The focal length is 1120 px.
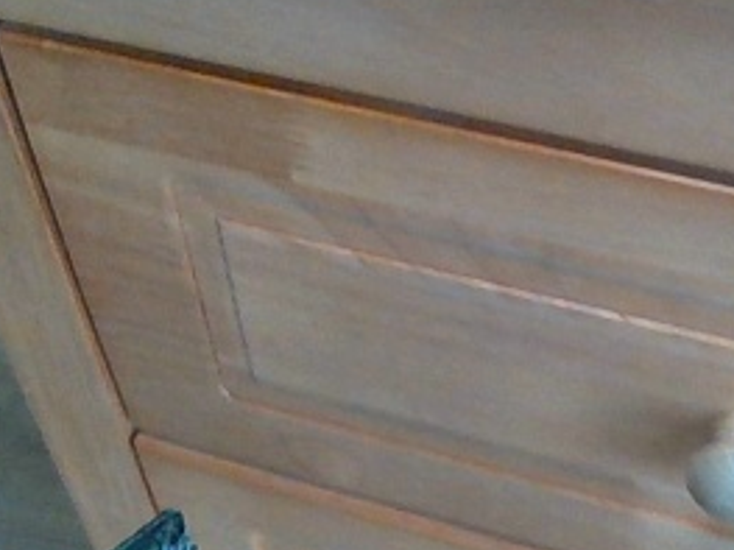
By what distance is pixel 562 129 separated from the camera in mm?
214

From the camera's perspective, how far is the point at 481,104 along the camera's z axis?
21.8cm

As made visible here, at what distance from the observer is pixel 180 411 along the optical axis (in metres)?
0.346

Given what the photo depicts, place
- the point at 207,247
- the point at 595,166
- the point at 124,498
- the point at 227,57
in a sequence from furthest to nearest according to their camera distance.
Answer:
the point at 124,498
the point at 207,247
the point at 227,57
the point at 595,166

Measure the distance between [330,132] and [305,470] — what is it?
5.24 inches

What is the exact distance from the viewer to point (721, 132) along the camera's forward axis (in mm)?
198

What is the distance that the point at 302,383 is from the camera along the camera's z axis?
31.0 centimetres

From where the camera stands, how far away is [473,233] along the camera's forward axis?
0.795 ft

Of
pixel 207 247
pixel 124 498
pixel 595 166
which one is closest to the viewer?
pixel 595 166

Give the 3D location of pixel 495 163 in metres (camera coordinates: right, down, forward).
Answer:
(0.026, -0.023, 0.226)

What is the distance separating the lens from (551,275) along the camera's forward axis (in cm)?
24.1

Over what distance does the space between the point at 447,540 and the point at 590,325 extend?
0.370 feet

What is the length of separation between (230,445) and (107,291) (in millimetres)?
64

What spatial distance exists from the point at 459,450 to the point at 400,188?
90mm

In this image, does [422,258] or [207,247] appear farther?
[207,247]

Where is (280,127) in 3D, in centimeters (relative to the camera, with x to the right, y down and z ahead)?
(-1.8, -3.2, 24.6)

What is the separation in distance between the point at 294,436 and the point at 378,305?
7.4cm

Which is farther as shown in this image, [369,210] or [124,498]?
[124,498]

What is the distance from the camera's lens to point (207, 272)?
293 millimetres

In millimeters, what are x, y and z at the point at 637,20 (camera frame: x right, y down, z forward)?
(47, -44, 189)

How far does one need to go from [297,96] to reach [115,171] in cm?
6.4

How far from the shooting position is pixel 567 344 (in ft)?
0.830
